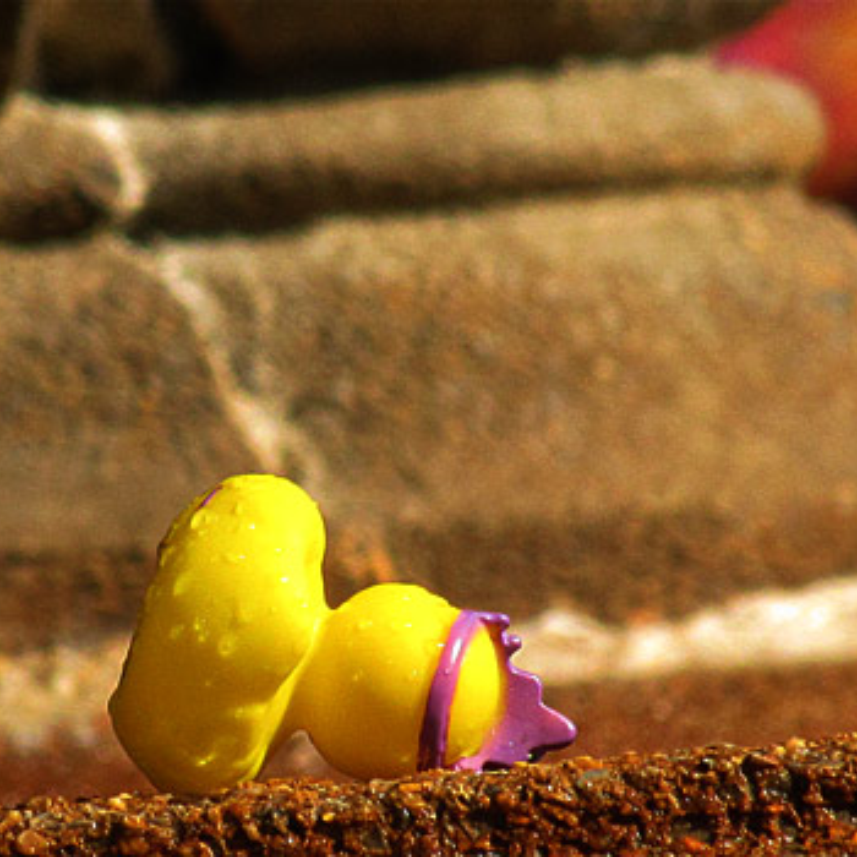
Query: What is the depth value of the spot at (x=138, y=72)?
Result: 42.0 cm.
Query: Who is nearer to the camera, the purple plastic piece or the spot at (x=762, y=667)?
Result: The purple plastic piece.
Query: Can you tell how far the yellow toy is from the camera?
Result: 30.0 cm.
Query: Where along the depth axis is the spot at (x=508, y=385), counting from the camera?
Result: 40.6 cm.
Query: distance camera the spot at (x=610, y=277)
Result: 41.5 cm.
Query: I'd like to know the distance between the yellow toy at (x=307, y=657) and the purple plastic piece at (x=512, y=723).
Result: 2.3 cm.
